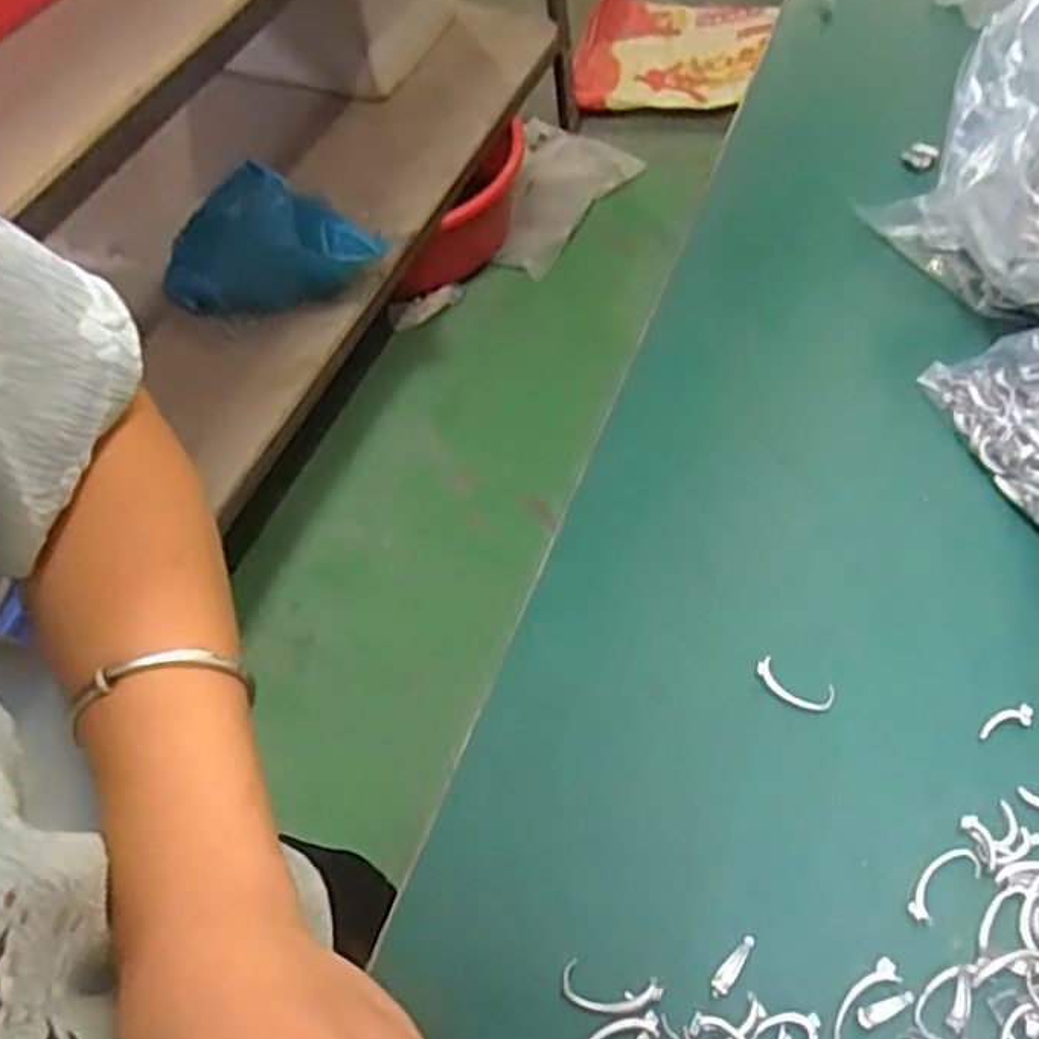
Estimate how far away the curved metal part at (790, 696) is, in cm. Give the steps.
Endpoints: (755, 670), (832, 707)
True span ≈ 3.3 cm
Span in the image = sqrt((832 - 755)^2 + (707 - 670)^2) = 85 px
Focal length ≈ 910 px
Distance from the camera = focal length * true span / span in the image = 910 * 3.3 / 85 = 35.3 cm
